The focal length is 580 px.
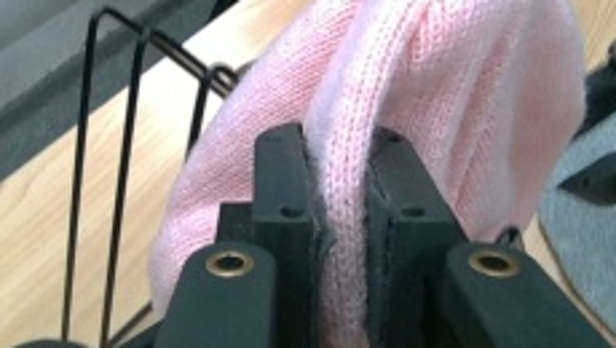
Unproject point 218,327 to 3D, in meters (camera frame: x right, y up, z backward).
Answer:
(-0.009, -0.016, -0.061)

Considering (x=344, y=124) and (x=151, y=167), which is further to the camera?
(x=151, y=167)

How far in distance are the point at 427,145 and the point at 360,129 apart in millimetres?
27

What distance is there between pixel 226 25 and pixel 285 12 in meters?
0.051

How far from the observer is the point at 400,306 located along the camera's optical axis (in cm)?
8.1

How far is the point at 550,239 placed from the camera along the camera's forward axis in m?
0.327

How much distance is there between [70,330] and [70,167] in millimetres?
123

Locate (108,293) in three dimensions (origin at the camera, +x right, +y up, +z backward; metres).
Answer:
(-0.109, -0.065, -0.314)

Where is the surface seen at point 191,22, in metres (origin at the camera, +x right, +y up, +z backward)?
(-0.303, 0.392, -1.466)

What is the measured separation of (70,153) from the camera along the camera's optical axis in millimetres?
396

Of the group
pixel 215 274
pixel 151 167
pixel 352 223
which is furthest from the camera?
pixel 151 167

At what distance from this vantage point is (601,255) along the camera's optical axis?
1.045 feet

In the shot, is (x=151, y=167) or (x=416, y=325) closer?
(x=416, y=325)

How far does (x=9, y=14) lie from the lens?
1.530 metres

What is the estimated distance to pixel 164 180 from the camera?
376 millimetres

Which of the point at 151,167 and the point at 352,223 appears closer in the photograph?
the point at 352,223

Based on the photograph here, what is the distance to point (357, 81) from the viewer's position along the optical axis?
98 mm

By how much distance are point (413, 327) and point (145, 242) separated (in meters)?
0.288

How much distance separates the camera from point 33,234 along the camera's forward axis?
355 mm

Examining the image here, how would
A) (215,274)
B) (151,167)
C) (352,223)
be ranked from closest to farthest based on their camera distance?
(215,274) < (352,223) < (151,167)

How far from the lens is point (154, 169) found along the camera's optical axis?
0.382 meters

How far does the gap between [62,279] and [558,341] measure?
1.063 ft
